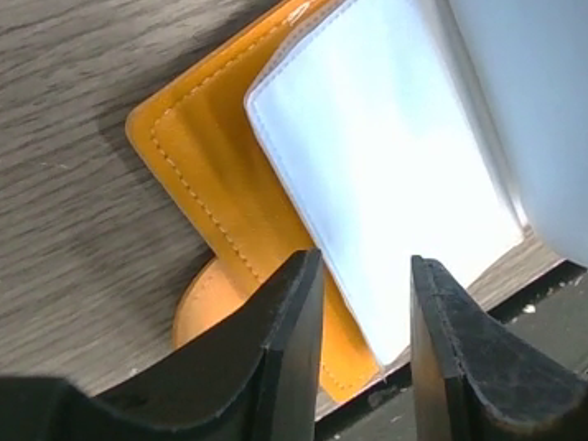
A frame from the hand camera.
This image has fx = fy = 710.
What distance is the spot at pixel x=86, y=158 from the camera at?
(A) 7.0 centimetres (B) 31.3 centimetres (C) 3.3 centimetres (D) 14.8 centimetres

D

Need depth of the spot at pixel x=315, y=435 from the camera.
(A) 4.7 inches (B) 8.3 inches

B

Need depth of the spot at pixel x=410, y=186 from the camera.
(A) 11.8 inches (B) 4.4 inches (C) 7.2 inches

C

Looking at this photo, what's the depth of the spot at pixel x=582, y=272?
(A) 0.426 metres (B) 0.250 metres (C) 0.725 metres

B

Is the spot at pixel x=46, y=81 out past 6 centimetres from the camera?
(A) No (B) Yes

B

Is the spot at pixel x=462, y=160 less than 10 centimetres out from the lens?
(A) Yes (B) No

B

